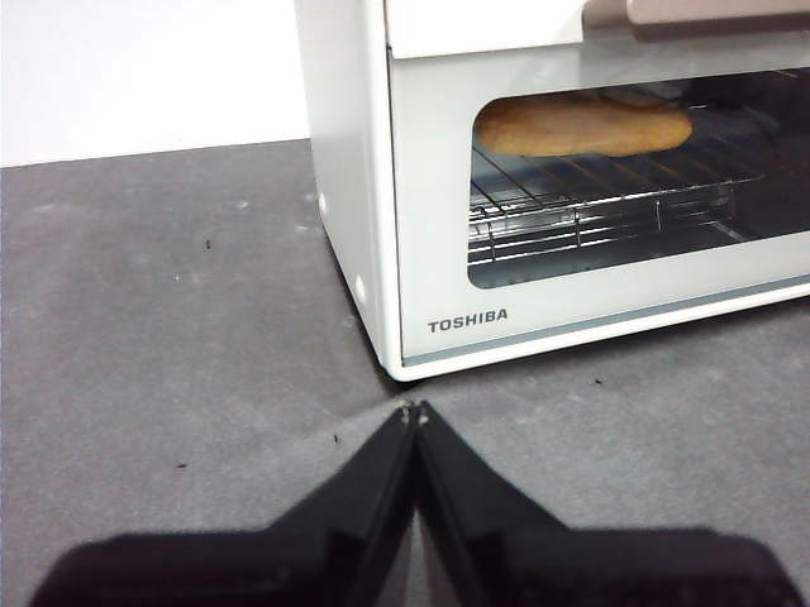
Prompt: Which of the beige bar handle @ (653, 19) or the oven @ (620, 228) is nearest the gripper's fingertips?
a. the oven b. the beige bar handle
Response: b

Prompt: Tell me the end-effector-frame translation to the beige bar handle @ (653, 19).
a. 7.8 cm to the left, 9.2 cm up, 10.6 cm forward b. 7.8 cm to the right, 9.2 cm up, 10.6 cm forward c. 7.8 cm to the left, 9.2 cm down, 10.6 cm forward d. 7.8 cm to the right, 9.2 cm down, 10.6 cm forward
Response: b

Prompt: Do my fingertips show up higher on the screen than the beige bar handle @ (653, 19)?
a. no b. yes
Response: a

